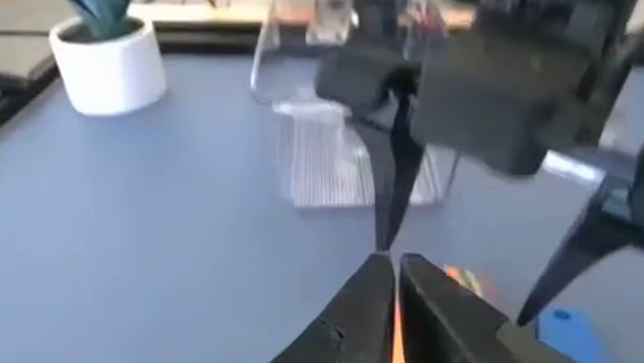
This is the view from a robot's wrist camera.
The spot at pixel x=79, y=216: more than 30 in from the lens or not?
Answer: No
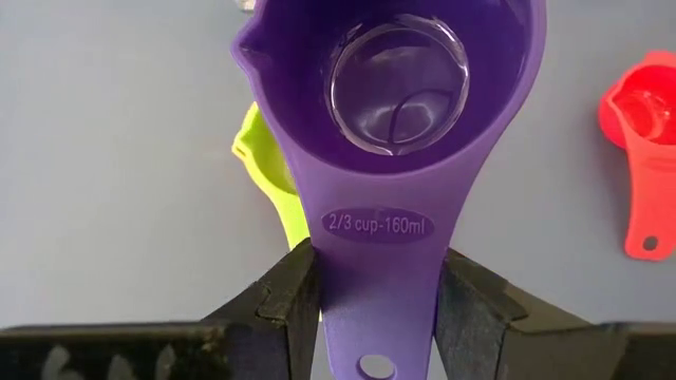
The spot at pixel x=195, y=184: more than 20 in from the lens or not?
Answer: No
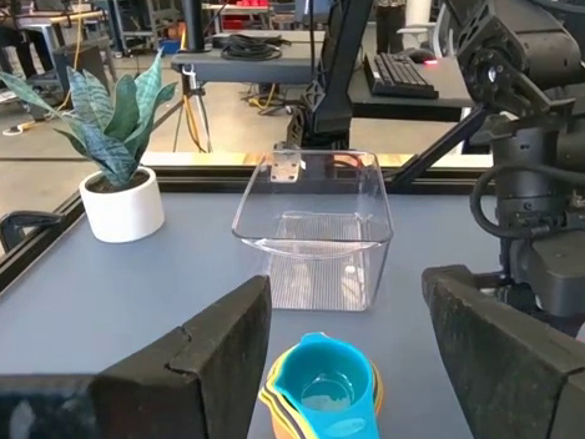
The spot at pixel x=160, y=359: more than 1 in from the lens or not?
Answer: Yes
